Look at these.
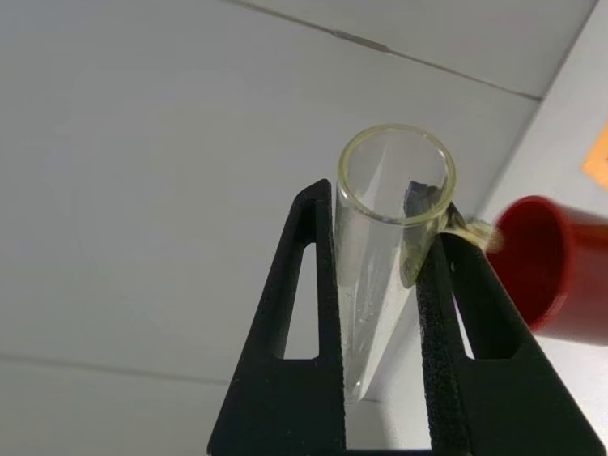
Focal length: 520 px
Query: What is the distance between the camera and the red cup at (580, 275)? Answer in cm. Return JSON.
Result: {"value_cm": 26.6}
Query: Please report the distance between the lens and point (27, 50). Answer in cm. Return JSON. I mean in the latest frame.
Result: {"value_cm": 38.7}
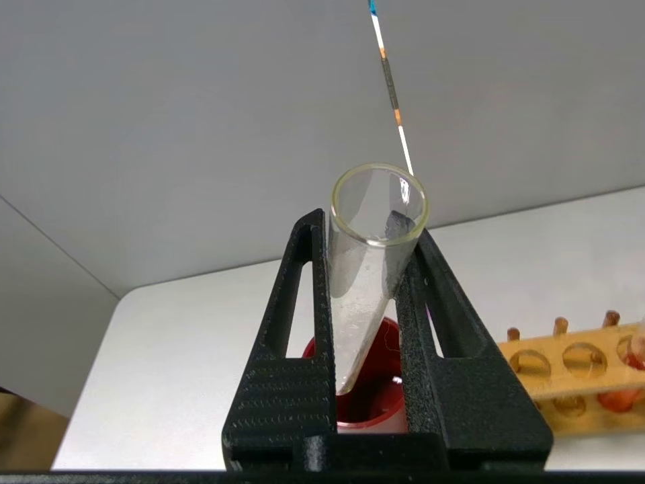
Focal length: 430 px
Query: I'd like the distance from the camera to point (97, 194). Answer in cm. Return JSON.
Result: {"value_cm": 44.1}
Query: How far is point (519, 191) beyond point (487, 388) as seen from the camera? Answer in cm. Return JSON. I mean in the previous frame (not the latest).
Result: {"value_cm": 37.8}
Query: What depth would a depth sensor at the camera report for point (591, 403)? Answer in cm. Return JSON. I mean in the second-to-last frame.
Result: {"value_cm": 33.4}
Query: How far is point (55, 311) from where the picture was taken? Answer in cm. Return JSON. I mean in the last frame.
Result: {"value_cm": 61.2}
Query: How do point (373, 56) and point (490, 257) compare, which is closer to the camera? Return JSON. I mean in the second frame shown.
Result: {"value": "point (373, 56)"}
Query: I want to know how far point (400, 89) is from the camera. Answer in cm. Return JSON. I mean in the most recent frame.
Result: {"value_cm": 34.8}
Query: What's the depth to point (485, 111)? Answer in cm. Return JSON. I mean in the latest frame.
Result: {"value_cm": 36.1}
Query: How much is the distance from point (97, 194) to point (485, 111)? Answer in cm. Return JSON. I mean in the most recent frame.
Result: {"value_cm": 38.1}
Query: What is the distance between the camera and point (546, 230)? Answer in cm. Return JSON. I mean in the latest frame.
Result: {"value_cm": 42.2}
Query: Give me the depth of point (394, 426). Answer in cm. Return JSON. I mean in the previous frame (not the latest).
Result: {"value_cm": 58.0}
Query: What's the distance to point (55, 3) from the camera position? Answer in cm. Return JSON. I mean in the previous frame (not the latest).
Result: {"value_cm": 37.2}
